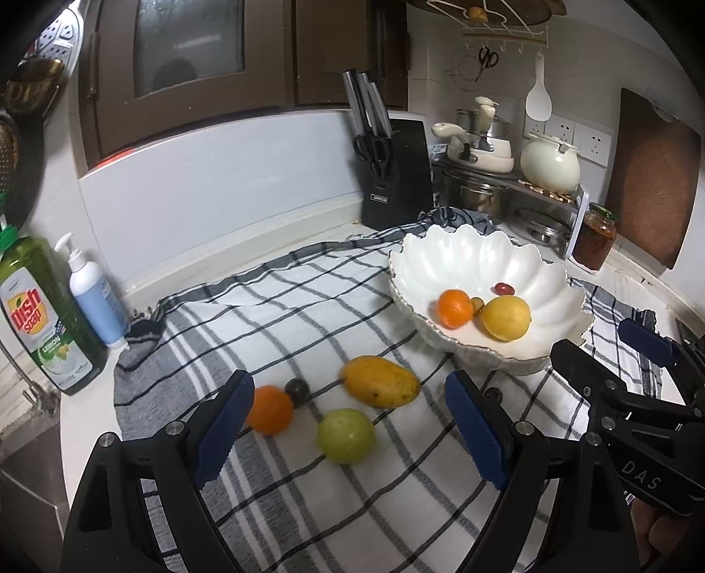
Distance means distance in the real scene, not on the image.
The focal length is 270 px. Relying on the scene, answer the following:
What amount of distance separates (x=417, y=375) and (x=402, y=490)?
4.98 inches

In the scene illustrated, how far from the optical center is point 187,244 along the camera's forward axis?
388 mm

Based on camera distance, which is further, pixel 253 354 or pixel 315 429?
pixel 253 354

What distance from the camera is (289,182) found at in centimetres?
46.3

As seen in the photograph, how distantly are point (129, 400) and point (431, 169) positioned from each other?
0.753m

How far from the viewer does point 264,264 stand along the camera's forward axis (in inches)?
17.43

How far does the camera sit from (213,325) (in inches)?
13.50

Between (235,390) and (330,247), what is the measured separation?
15.78 inches

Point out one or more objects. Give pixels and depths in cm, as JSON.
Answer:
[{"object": "lemon", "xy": [506, 318], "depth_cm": 26.7}, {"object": "bowl", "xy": [467, 258], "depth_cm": 41.3}, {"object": "green fruit", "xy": [346, 435], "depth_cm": 19.1}]

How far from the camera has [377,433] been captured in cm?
22.9

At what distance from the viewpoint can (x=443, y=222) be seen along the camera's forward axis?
550 millimetres

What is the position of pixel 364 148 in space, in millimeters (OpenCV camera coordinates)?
(28, -283, 455)

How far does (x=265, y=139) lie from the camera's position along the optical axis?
385mm

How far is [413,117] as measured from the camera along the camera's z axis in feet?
1.907

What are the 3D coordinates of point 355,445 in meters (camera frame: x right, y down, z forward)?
(0.005, 0.113, 0.188)

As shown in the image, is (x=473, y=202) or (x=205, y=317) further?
(x=473, y=202)

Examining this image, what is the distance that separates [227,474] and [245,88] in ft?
1.744

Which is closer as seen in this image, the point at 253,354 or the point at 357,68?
the point at 253,354
